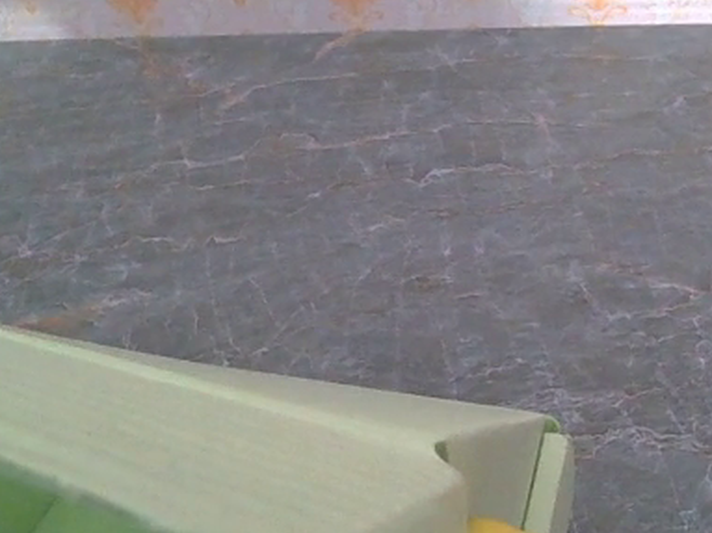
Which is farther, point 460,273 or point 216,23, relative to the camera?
point 216,23

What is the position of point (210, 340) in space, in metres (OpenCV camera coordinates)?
(-0.050, 0.026, 0.262)

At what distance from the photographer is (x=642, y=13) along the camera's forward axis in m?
0.396

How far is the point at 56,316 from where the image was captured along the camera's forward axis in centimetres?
28.7

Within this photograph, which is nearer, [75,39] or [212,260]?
[212,260]

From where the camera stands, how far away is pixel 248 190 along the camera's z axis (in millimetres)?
332

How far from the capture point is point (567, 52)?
38.5cm

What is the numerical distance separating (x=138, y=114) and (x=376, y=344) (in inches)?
8.93

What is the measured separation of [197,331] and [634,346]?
151 mm

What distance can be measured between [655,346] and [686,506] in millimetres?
58

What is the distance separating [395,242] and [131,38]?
294 millimetres

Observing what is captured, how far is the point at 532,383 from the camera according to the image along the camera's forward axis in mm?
222

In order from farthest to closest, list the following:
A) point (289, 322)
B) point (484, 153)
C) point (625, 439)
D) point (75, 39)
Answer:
1. point (75, 39)
2. point (484, 153)
3. point (289, 322)
4. point (625, 439)

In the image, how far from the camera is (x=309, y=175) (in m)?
0.334

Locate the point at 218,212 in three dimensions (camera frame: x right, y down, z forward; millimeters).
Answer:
(-58, -23, 322)

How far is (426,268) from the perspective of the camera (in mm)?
272

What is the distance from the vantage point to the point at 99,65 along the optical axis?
465 millimetres
